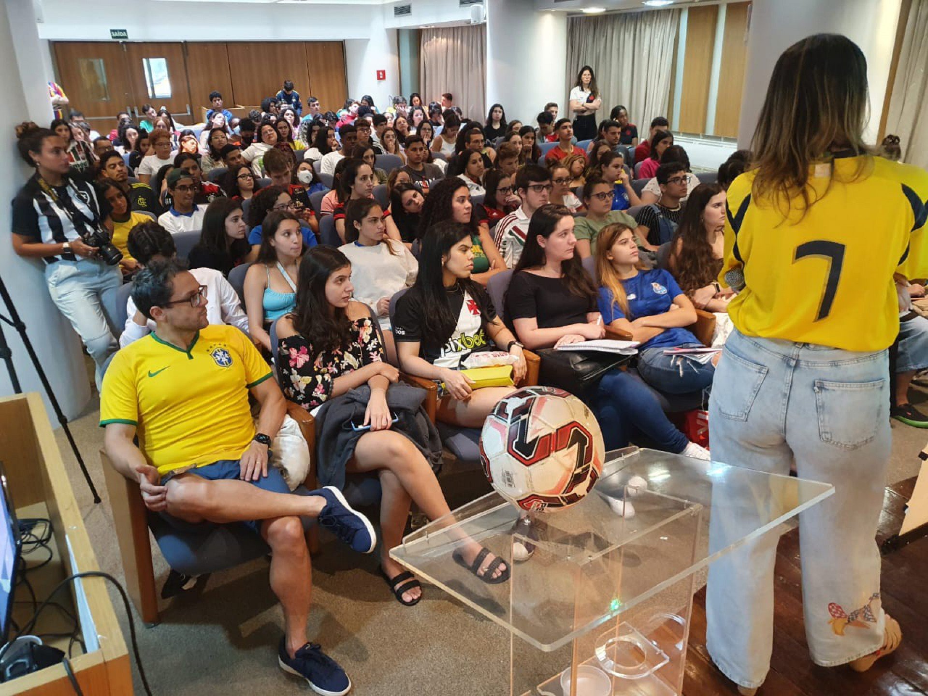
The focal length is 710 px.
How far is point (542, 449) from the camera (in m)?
1.477
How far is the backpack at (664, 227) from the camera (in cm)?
438.3
